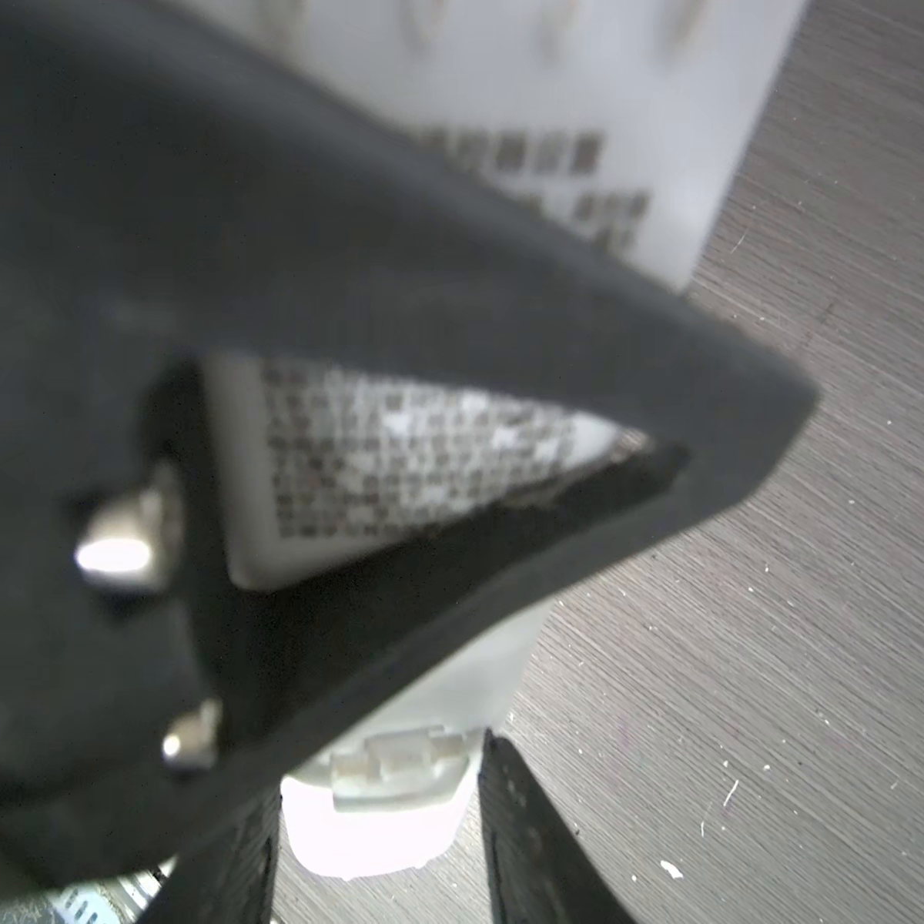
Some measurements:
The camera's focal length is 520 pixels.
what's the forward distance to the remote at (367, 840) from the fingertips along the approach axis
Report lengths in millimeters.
Along where the gripper points, the separation between its tips and the remote at (367, 840) is 6 mm.
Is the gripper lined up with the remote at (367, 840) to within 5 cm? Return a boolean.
true
